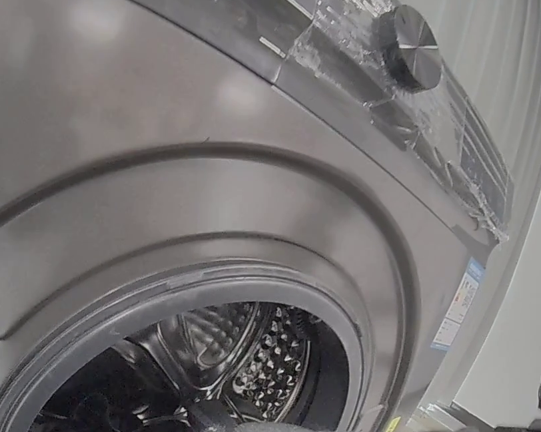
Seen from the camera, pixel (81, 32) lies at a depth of 12.2 cm.
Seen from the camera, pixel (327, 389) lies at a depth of 32.1 cm.
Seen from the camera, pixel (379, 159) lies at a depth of 23.4 cm.
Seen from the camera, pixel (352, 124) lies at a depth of 21.3 cm.
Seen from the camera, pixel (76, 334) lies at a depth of 15.0 cm.
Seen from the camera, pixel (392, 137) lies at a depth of 23.5 cm.
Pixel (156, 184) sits 16.5 cm from the camera.
